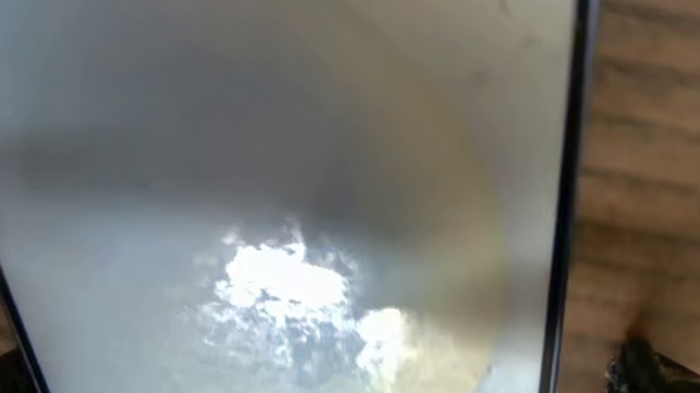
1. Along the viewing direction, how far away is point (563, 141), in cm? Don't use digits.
eight centimetres
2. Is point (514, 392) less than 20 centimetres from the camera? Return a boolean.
true
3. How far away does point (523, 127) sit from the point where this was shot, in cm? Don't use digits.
seven centimetres
